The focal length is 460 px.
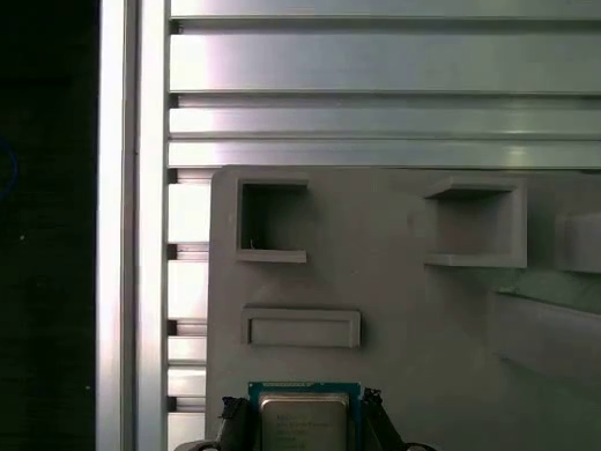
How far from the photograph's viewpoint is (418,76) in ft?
0.802

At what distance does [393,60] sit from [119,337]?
0.204 metres

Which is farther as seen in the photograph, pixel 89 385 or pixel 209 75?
pixel 89 385

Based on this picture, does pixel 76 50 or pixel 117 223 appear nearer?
pixel 117 223

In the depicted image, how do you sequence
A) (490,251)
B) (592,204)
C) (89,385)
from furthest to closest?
(89,385) > (592,204) > (490,251)

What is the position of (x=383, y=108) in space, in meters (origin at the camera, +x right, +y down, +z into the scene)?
(0.043, -0.062, 0.244)

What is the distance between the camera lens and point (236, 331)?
0.750 ft

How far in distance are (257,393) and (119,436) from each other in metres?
0.129

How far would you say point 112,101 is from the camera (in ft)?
0.778

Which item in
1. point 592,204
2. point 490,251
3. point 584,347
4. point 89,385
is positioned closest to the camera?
point 584,347

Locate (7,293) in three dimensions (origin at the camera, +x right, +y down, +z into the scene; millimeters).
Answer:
(-699, 161, 1045)

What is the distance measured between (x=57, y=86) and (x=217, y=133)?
1.038m

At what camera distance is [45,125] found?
3.511 ft

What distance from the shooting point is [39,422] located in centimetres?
103.3

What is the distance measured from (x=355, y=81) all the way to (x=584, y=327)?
6.08 inches

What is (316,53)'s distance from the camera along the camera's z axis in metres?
0.243

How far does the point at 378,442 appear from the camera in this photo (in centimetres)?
12.0

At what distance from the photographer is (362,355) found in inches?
9.09

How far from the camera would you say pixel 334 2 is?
0.244m

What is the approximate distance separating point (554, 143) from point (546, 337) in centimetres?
11.1

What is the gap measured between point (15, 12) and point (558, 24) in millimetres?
1248

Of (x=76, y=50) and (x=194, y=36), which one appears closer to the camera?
(x=194, y=36)

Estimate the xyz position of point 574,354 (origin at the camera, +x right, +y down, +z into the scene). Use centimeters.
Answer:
(10.0, 4.7, 16.9)
